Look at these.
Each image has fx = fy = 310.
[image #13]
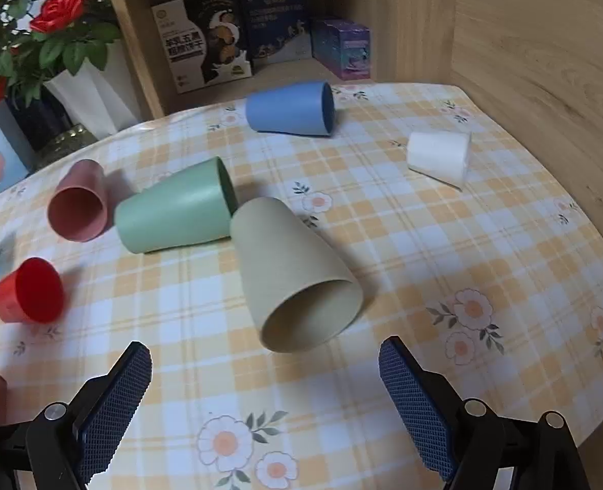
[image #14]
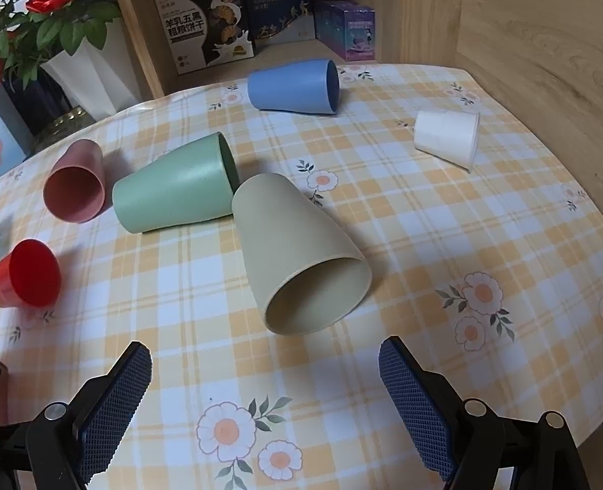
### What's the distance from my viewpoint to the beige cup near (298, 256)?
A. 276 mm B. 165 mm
B

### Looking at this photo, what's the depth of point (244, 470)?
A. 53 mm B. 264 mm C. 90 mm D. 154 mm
D

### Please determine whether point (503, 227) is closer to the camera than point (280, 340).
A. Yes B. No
B

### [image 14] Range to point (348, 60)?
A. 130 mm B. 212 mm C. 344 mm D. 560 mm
D

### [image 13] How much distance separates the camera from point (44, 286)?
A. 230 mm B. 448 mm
A

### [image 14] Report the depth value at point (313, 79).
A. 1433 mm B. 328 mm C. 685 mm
B

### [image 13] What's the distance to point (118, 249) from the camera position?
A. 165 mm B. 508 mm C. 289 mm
C

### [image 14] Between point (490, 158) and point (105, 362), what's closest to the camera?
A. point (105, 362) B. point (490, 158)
A

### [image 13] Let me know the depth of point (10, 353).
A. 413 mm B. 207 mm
B

